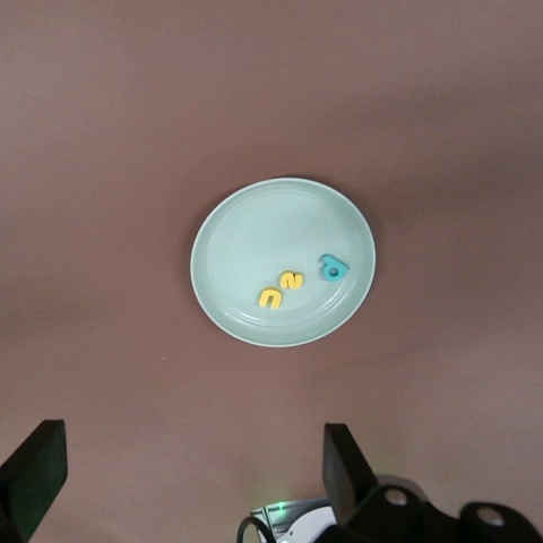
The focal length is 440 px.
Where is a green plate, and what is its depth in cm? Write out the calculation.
Pixel: (276, 226)
Edges: (190, 262), (375, 262)
Size in the image = 375 − 190 = 185 px
Physical size ≈ 19.7 cm
Depth = focal length × physical size / size in the image = 440 × 19.7 / 185 = 46.9 cm
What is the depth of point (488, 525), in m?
0.093
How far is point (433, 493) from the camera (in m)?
0.654
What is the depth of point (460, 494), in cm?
65.6
